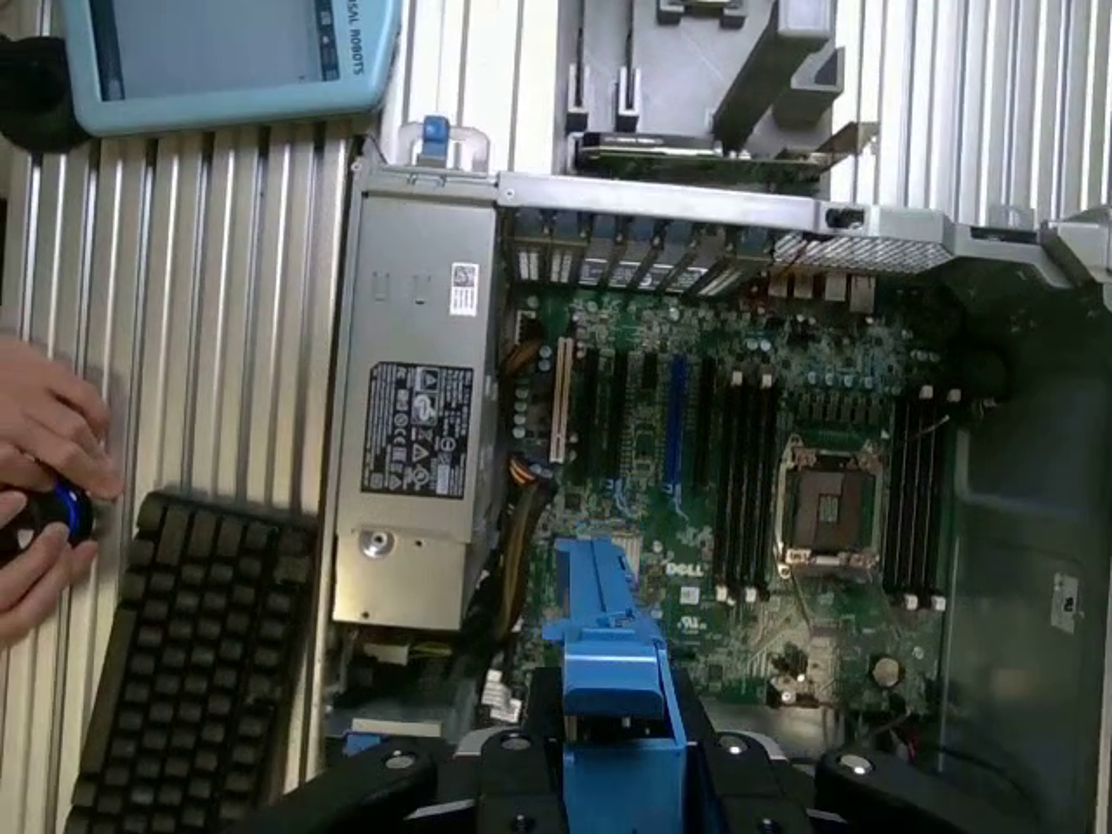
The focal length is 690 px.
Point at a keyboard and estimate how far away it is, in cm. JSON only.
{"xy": [193, 668], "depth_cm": 46.2}
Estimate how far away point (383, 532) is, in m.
0.34
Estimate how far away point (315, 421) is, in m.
0.50
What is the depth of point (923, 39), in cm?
51.3
